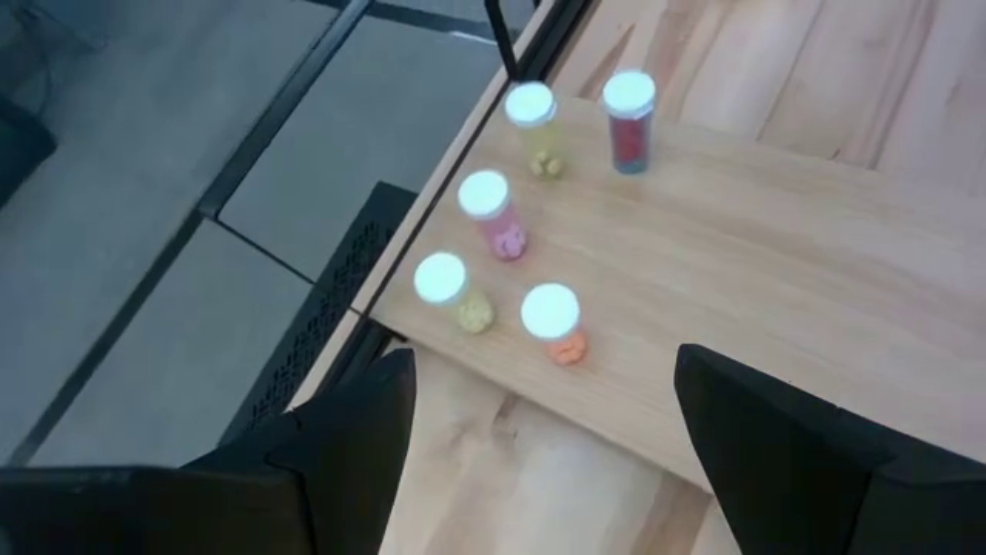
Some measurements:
To crop the pink bottle at (484, 191) out of the photo while keeping the yellowish bottle at (442, 287), which edge should you trim from: bottom or top?
=> Top.
If this image is rotated 90 degrees counterclockwise, would the small bottle at (632, 90) end up above or below the gripper?
=> Above.
After turning the image 90 degrees clockwise, is the small bottle at (632, 90) below or above the yellowish bottle at (442, 287)?
=> Below.
